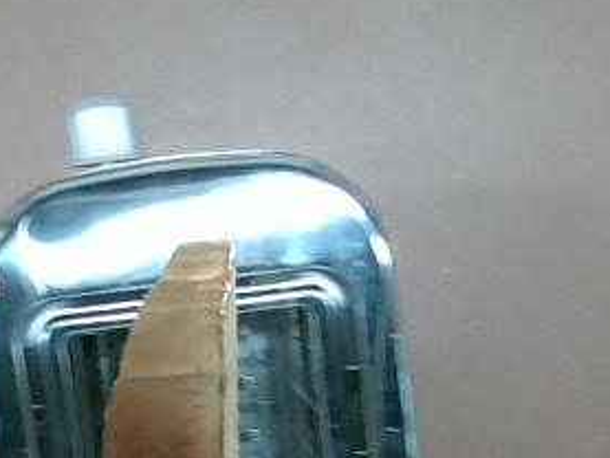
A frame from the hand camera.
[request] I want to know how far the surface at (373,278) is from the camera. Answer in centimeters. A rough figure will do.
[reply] From the lens, the surface at (373,278) is about 30 cm away.
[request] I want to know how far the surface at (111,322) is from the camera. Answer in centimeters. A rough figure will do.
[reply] From the lens, the surface at (111,322) is about 29 cm away.
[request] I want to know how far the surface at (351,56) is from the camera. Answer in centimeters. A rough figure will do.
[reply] From the lens, the surface at (351,56) is about 49 cm away.
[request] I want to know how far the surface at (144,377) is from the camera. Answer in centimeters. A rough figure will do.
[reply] From the lens, the surface at (144,377) is about 14 cm away.
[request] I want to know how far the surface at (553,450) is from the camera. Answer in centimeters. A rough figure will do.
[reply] From the lens, the surface at (553,450) is about 50 cm away.
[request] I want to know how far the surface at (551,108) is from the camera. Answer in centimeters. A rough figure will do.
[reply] From the lens, the surface at (551,108) is about 51 cm away.
